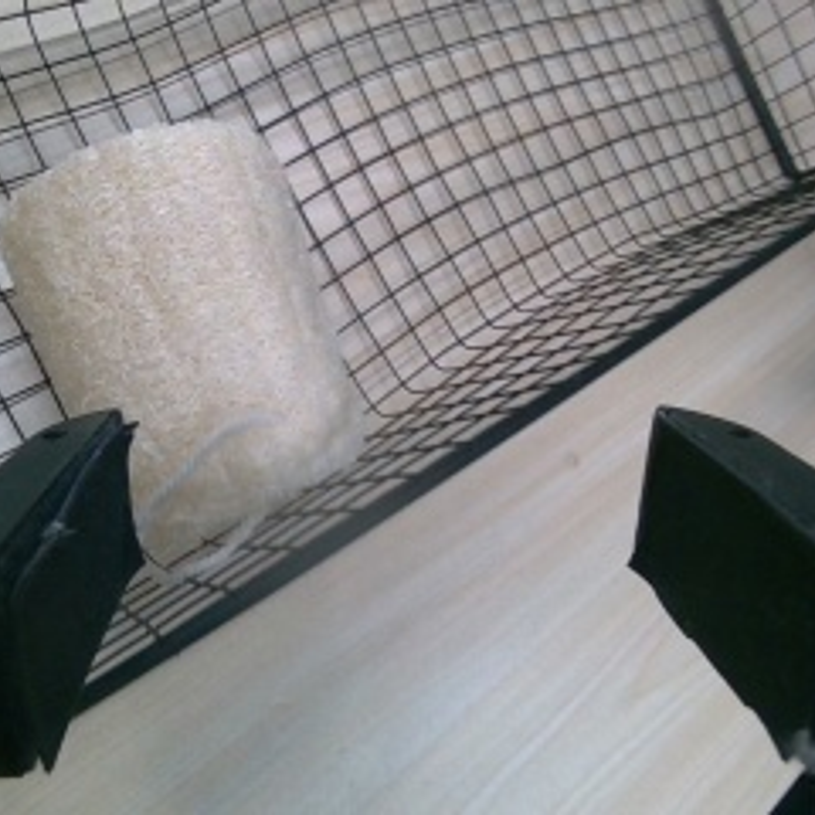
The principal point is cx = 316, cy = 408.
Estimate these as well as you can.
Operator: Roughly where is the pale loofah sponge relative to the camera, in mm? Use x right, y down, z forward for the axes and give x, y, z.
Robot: (-32, -32, 139)
